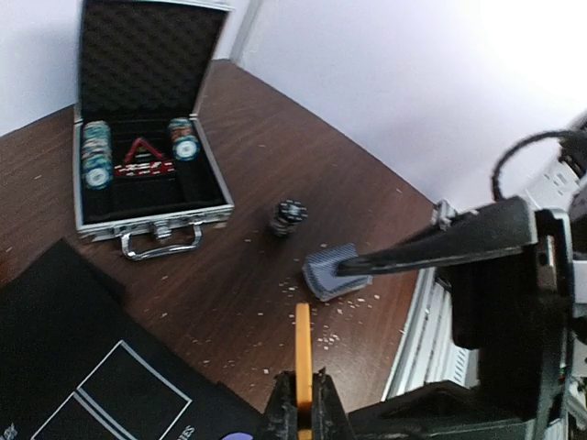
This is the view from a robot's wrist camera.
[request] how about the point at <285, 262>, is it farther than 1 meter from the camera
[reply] No
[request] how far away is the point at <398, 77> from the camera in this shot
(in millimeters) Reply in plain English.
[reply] Measured from the camera, the point at <398, 77> is 654 millimeters away.
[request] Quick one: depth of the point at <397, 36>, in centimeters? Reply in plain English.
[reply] Looking through the camera, the point at <397, 36> is about 59.8 centimeters away.
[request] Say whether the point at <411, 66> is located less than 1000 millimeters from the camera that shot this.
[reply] Yes
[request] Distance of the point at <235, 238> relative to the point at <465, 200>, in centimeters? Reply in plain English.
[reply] The Euclidean distance from the point at <465, 200> to the point at <235, 238> measures 61.6 centimeters.
